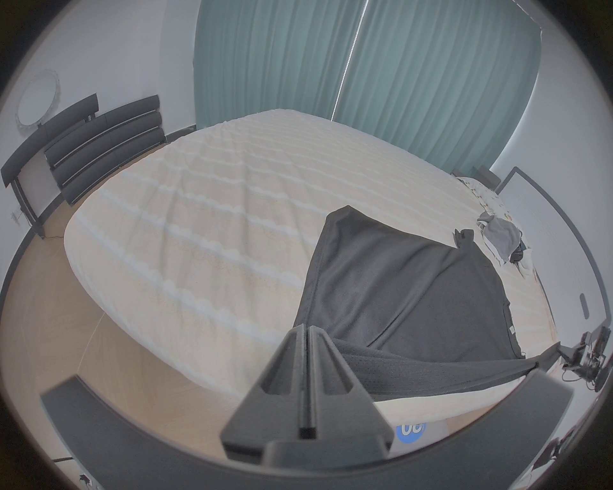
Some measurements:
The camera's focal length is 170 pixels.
How far does the point at (197, 285) lie from the point of view of this shot? Tell me briefly.
6.9 in or so.

Find the depth of the point at (291, 220). Tell me briefly.
That's 11.0 in.

If I drew a straight line from the point at (291, 220) to the point at (197, 285), how long would it be? Tell me briefly.
Close to 6.8 in.

Please report the distance between the lens and the point at (420, 304). Tell me briefly.
Maybe 8.6 in.

The point at (229, 110) is how far from the camera? Tell me briefly.
I'd estimate 57.5 in.

Estimate the real-world distance between the point at (280, 310) and the point at (265, 158). Tell me briefly.
Approximately 15.5 in.

The point at (335, 239) to the point at (420, 304), how far? Tell me briefly.
Somewhere around 6.8 in.

Which is closer: the point at (335, 239), the point at (280, 310)? Tell me briefly.
The point at (280, 310).

